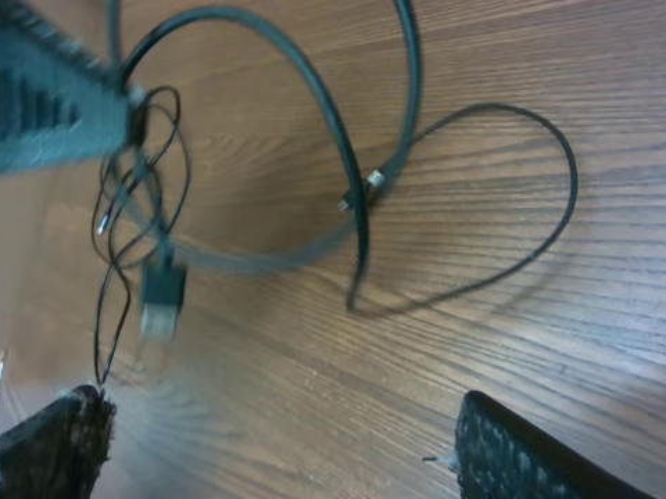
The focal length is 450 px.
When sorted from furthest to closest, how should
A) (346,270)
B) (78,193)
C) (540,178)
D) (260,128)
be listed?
(78,193) > (260,128) > (346,270) > (540,178)

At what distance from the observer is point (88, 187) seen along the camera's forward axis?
28.23 inches

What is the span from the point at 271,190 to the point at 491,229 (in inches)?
8.70

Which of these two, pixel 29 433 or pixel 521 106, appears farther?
pixel 521 106

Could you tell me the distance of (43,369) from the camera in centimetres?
67.9

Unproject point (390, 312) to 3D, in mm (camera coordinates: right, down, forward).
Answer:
(42, 48, 346)

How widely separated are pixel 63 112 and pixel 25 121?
0.039ft

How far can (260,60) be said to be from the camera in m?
0.506

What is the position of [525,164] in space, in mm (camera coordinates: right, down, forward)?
(127, -57, 312)

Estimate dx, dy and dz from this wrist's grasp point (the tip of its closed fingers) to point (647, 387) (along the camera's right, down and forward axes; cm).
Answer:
(17.3, 3.8, 15.7)

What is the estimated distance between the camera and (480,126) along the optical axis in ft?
1.101

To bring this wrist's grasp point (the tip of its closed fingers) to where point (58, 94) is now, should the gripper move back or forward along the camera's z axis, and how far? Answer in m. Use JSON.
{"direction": "forward", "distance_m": 0.023}

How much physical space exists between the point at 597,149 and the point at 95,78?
0.283m

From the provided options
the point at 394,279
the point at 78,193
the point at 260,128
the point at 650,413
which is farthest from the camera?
the point at 78,193

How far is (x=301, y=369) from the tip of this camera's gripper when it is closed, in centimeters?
29.7

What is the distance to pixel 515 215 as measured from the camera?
308 millimetres

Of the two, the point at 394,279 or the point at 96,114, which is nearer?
the point at 96,114

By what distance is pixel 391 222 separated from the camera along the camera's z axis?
0.362 metres

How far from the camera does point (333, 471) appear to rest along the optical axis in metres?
0.346

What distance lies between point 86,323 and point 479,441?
66.3 centimetres

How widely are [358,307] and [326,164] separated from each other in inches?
5.38

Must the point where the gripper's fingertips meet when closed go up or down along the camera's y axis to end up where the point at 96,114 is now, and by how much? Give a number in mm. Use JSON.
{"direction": "up", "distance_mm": 73}

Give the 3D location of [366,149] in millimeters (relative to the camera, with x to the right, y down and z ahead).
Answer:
(28, -86, 391)

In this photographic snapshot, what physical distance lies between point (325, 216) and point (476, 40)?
0.595 feet

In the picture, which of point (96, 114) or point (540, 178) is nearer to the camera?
point (96, 114)

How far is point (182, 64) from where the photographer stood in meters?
0.612

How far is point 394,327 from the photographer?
342mm
